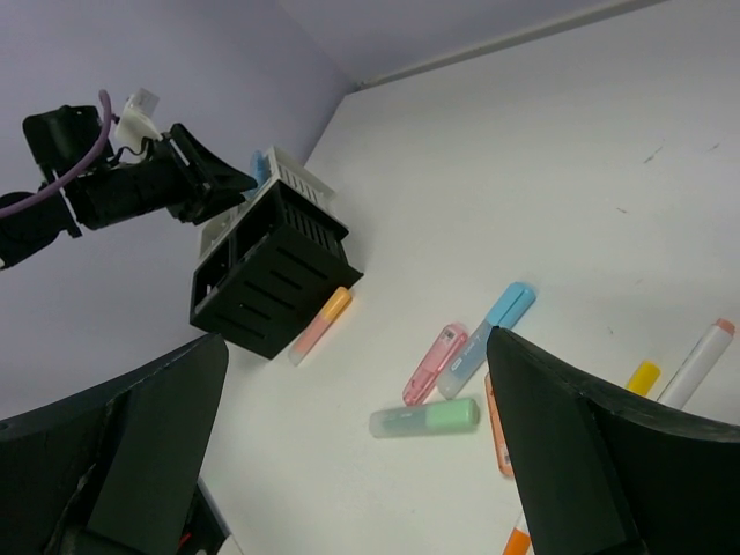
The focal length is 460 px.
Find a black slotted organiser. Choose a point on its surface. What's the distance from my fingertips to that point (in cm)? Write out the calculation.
Where the fingertips would meet: pixel (356, 339), depth ≈ 14.9 cm
Black slotted organiser: pixel (279, 266), depth ≈ 53.3 cm
Ahead = object depth − fingertip depth = 53.3 − 14.9 = 38.4 cm
Right of the fingertips ≈ -10.3 cm
Down from the fingertips ≈ -3.6 cm
Straight-line distance = √(ahead² + right² + down²) = √(38.4² + (-10.3)² + (-3.6)²) = 39.9 cm
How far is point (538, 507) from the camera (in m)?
0.10
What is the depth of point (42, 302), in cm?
70.3
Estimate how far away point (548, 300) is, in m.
0.38
